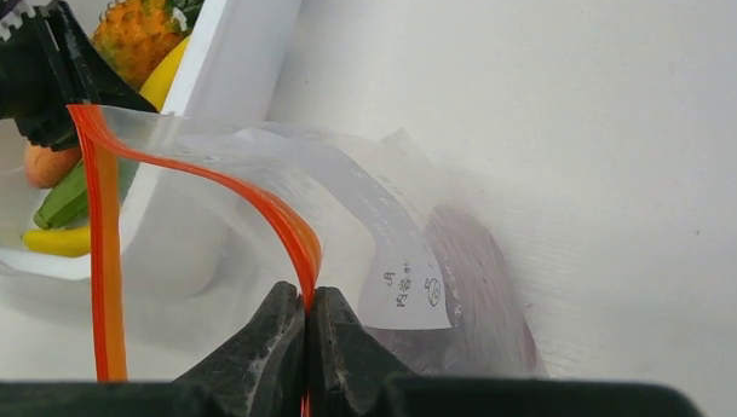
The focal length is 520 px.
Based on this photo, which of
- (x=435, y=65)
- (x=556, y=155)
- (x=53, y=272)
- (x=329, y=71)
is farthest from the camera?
(x=329, y=71)

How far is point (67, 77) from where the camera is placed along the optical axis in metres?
0.38

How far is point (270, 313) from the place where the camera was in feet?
0.39

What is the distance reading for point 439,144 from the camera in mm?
450

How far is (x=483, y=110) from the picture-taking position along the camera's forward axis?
452 millimetres

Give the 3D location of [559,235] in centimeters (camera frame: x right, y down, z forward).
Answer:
(13.6, 2.0, 38.9)

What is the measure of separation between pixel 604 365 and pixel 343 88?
322 millimetres

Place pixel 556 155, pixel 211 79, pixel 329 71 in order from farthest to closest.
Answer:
pixel 329 71
pixel 556 155
pixel 211 79

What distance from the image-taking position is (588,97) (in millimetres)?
429

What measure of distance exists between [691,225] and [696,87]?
11.0 cm

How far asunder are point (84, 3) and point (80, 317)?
0.38 metres

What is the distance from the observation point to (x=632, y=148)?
40.2 cm

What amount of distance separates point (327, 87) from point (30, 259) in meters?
0.30

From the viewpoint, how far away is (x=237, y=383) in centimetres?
7.8

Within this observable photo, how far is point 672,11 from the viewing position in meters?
0.44

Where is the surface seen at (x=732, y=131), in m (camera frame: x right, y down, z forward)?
(0.249, -0.053, 0.386)

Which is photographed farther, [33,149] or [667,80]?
[33,149]

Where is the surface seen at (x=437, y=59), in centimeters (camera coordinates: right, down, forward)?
(6.1, -13.4, 48.8)

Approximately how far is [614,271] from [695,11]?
0.729ft

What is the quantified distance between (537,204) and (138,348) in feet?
1.15

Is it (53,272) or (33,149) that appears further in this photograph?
(33,149)

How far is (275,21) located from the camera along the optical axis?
497 millimetres

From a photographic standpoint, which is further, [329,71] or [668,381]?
[329,71]
